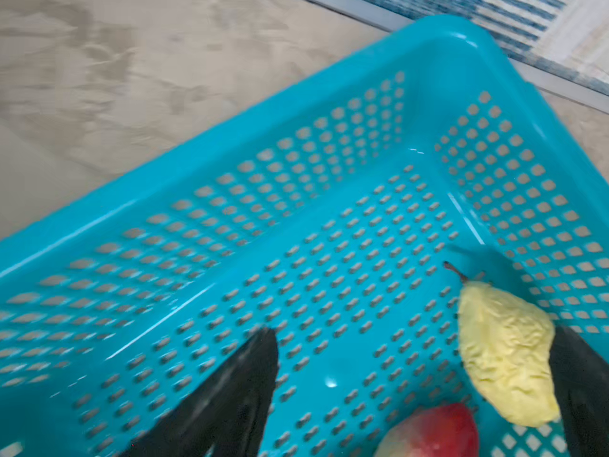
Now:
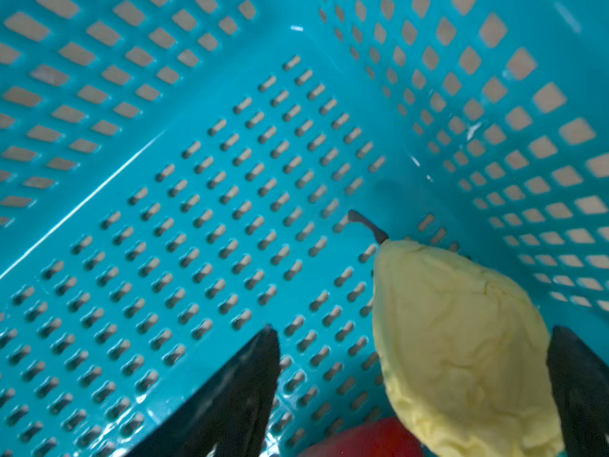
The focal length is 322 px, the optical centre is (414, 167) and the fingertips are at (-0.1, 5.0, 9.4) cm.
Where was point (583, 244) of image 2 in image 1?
[580, 289]
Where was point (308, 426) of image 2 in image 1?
[400, 408]
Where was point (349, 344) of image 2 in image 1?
[431, 352]
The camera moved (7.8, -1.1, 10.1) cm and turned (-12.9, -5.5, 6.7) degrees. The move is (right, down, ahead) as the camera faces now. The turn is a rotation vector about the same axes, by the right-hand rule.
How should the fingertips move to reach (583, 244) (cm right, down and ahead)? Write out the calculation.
Match in image 1: (580, 289)
Lens distortion: small, but non-square pixels can throw off triangulation
Depth by eye ≈ 10.8 cm
Right of the camera ≈ 5.7 cm
Down from the camera ≈ 2.4 cm
From the fingertips = (right, down, depth) - fingertips = (5.7, 2.4, 10.8) - (-0.1, 5.0, 9.4) = (5.8, -2.6, 1.4) cm
If I closed now, would that point be between the fingertips? no
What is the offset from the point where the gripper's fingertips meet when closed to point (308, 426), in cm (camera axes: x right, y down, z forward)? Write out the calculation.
Match in image 1: (400, 408)
Lens distortion: small
Corrected for the turn = (400, 408) rotated by (12.9, 5.5, -6.7) degrees = (452, 309)
Parallax in x = 452 - 308 = 144 px
Pixels from centre = 452 - 414 = 38 px
Depth = (focal length × move right - pixels from centre × move ahead) / parallax = (322 × 7.8 - 38 × 10.1) / 144 = (2511.6 - 383.8) / 144 = 2127.8 / 144 = 14.8 cm
Right of the camera ≈ -4.9 cm
Down from the camera ≈ 11.2 cm
From the fingertips = (right, down, depth) - fingertips = (-4.9, 11.2, 14.8) - (-0.1, 5.0, 9.4) = (-4.8, 6.2, 5.4) cm
If I closed now, would that point be between the fingertips? no
